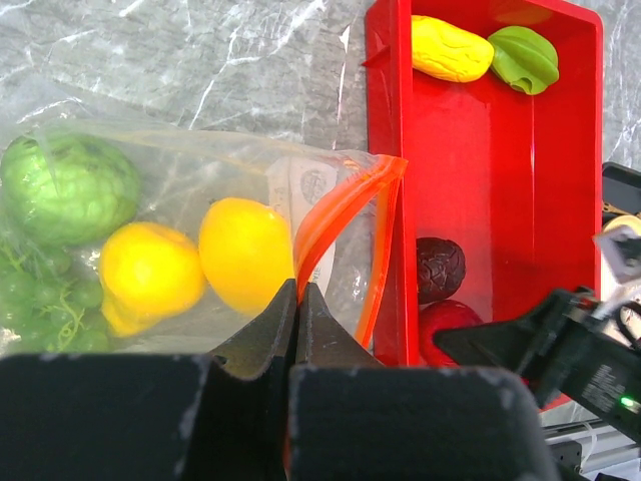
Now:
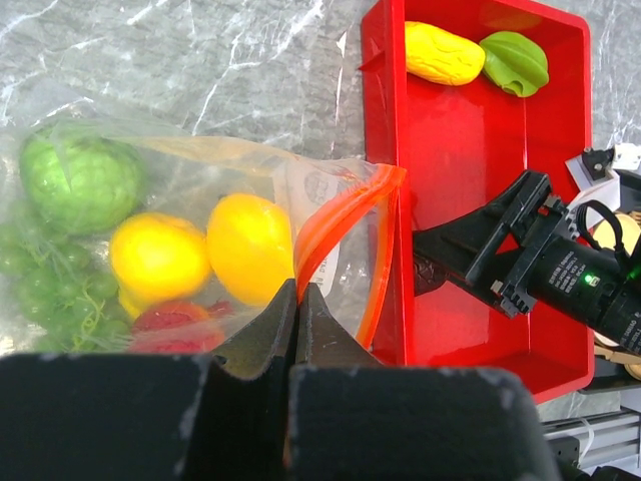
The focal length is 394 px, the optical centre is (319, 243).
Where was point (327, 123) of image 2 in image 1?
[328, 121]
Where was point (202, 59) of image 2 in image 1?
[199, 54]
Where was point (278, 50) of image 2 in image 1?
[279, 44]
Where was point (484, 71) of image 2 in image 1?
[492, 68]
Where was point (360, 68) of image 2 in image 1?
[363, 64]
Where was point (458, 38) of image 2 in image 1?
[466, 33]
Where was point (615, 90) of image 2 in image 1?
[625, 87]
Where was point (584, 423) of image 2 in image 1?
[587, 427]
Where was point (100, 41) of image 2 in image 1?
[90, 34]
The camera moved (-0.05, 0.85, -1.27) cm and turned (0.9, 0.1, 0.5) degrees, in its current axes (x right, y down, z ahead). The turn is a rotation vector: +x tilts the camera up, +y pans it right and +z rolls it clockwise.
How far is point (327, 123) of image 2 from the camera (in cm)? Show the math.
In image 1: (328, 121)
Lens distortion: small
With the camera's turn undone = (328, 121) rotated by (-0.9, -0.1, -0.5) degrees = (326, 128)
Parallax in y = 128 - 123 = 5 px, too small to triangulate
Depth ≈ 38.9 cm
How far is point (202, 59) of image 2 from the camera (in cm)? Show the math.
In image 1: (199, 54)
Lens distortion: small
With the camera's turn undone = (199, 54) rotated by (-0.9, -0.1, -0.5) degrees = (198, 63)
Parallax in x = 198 - 202 = -4 px, too small to triangulate
Depth ≈ 33.4 cm
